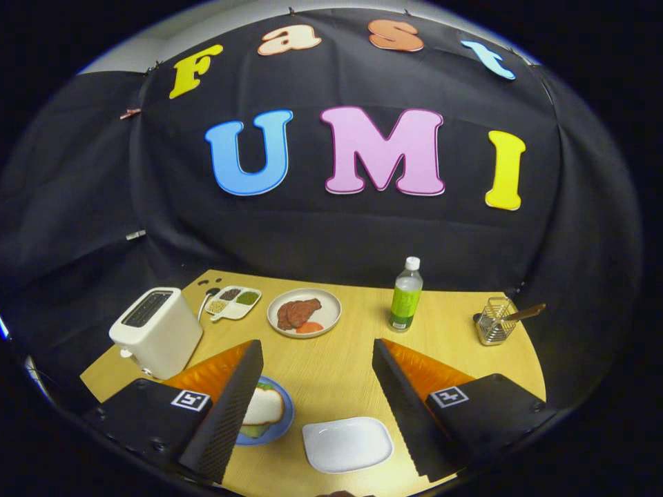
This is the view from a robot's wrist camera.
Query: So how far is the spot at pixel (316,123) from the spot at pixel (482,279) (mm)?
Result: 809
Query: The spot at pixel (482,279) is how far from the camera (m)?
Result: 0.687
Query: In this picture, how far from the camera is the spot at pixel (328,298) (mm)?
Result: 642
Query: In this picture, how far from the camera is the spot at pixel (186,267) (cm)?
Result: 94.8
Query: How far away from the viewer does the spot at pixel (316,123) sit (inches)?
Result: 22.2
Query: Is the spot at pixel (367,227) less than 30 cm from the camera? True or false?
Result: False.
